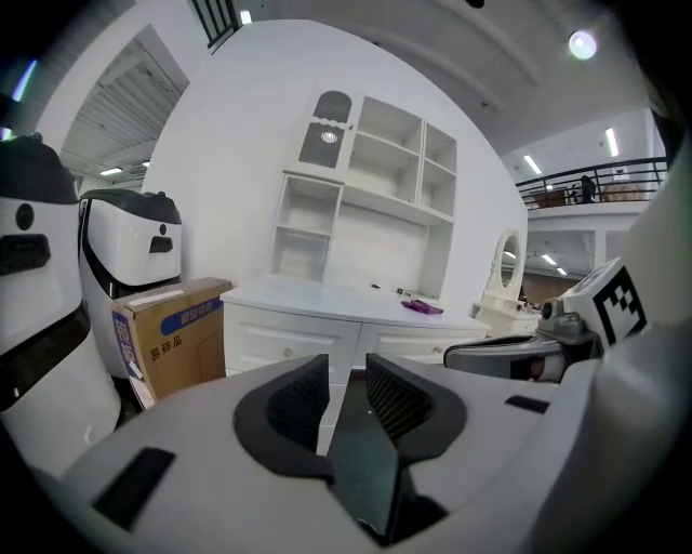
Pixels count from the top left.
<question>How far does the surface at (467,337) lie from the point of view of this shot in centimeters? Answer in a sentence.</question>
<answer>The surface at (467,337) sits about 53.2cm away.</answer>
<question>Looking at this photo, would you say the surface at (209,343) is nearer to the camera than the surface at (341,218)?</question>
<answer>Yes.</answer>
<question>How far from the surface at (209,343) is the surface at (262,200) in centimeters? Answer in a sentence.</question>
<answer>That's roughly 80.9cm.</answer>
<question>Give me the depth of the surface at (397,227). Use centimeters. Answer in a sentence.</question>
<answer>That's 103.7cm.</answer>
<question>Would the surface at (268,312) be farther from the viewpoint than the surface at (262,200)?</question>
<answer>No.</answer>
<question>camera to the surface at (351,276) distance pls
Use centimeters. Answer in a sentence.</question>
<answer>Its depth is about 102.1cm.</answer>
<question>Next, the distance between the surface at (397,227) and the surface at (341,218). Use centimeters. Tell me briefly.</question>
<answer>Around 38.0cm.</answer>
